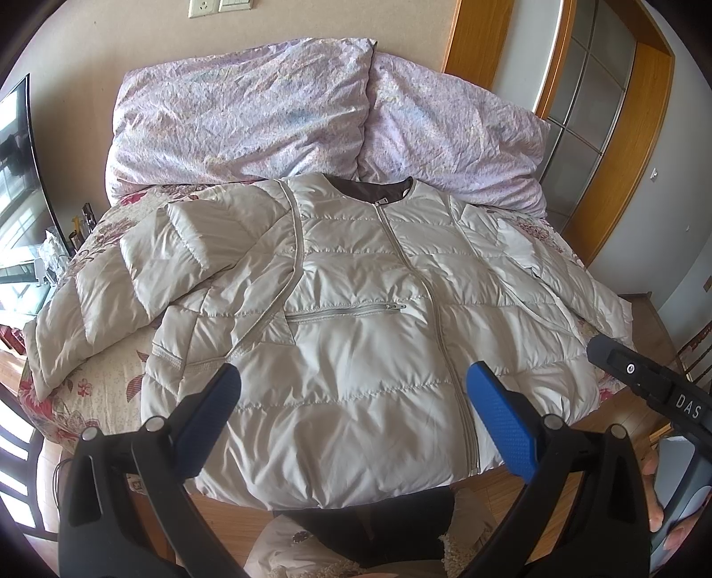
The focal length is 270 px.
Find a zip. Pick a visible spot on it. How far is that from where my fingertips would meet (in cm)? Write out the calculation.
Where the fingertips would meet: at (354, 360), depth ≈ 13.1 cm
Zip: at (374, 307), depth ≈ 28.6 cm
Forward = object depth − fingertip depth = 28.6 − 13.1 = 15.5 cm
Right of the fingertips ≈ 2.1 cm
Down from the fingertips ≈ -1.5 cm
Straight-line distance = √(forward² + right² + down²) = √(15.5² + 2.1² + (-1.5)²) = 15.7 cm
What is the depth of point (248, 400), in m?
0.203
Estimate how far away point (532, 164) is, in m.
0.608
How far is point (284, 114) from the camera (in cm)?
46.0
